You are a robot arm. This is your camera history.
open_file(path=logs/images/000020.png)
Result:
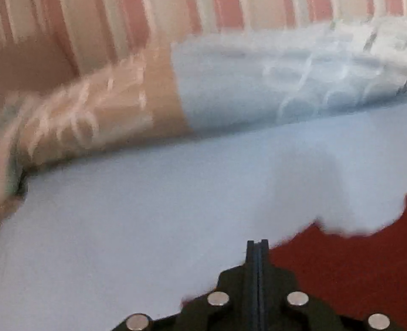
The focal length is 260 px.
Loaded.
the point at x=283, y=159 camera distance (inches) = 17.0
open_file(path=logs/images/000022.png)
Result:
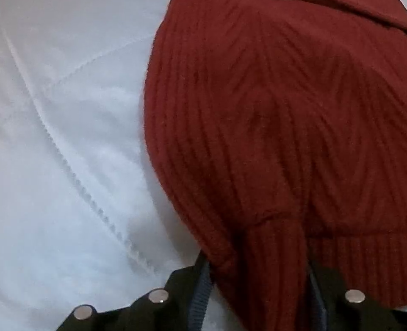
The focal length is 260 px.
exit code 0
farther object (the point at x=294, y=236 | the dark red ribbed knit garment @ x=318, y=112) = dark red ribbed knit garment @ x=318, y=112
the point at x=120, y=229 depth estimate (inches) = 4.9
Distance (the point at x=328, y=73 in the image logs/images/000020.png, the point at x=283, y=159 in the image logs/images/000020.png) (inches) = 9.7
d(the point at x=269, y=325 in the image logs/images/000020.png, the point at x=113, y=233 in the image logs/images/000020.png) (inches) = 14.5
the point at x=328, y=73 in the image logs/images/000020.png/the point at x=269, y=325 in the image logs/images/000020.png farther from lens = point at x=328, y=73 in the image logs/images/000020.png
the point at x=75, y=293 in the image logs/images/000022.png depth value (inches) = 4.2
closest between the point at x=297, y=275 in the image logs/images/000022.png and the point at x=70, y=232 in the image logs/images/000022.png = point at x=297, y=275 in the image logs/images/000022.png
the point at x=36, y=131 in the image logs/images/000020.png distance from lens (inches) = 26.1
